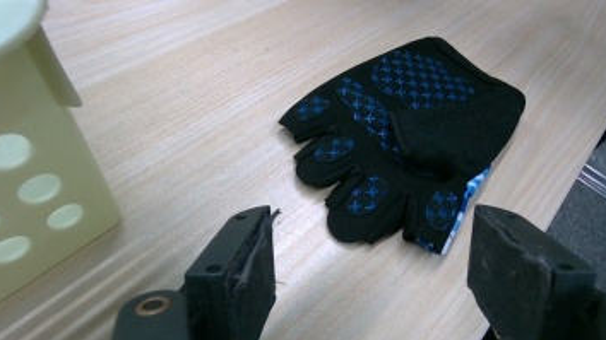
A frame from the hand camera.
Question: Could a parallel gripper set to 6 cm close around the glove? True or false?
Answer: false

Question: So how far away from us is the glove in this picture in centimeters?
Answer: I'd say 16.5 cm.

